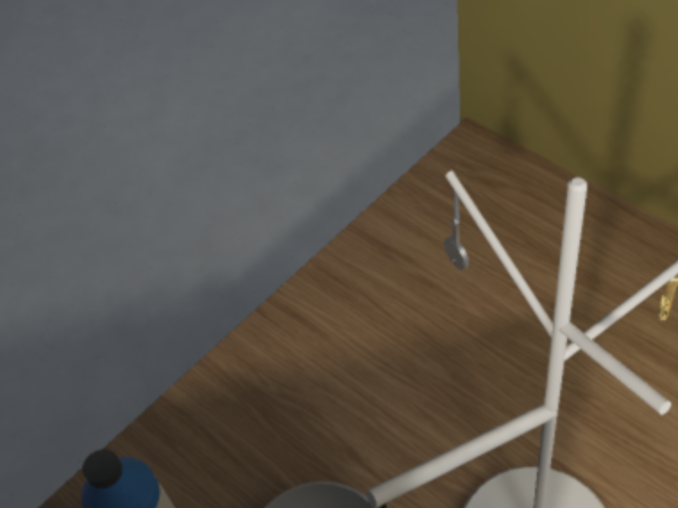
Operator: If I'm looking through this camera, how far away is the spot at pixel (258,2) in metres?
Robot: 2.610 m
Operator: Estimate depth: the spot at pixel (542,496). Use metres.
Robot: 0.788 m
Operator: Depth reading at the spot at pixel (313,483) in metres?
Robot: 0.911 m
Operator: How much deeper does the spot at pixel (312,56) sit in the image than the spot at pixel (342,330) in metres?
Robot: 1.388 m
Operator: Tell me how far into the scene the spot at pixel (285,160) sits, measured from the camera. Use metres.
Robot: 2.227 m
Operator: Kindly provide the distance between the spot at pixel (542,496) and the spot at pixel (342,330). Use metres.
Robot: 0.340 m
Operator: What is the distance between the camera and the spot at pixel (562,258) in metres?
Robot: 0.541 m
